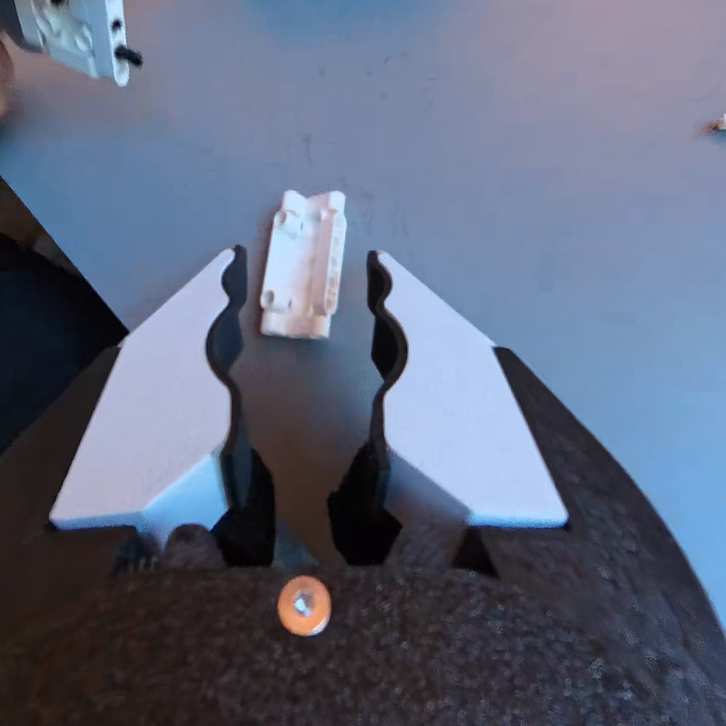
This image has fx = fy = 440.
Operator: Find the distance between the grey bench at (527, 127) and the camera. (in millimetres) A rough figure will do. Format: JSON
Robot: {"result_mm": 163}
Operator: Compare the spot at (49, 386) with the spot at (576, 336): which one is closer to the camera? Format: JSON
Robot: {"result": "spot at (576, 336)"}
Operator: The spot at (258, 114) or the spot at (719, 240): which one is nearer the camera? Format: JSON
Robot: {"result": "spot at (719, 240)"}
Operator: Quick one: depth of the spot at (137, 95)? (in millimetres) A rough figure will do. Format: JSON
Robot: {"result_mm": 193}
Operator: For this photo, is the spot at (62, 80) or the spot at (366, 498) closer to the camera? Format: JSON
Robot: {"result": "spot at (366, 498)"}
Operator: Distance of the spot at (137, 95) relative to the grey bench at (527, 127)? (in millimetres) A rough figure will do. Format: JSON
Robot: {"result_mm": 183}
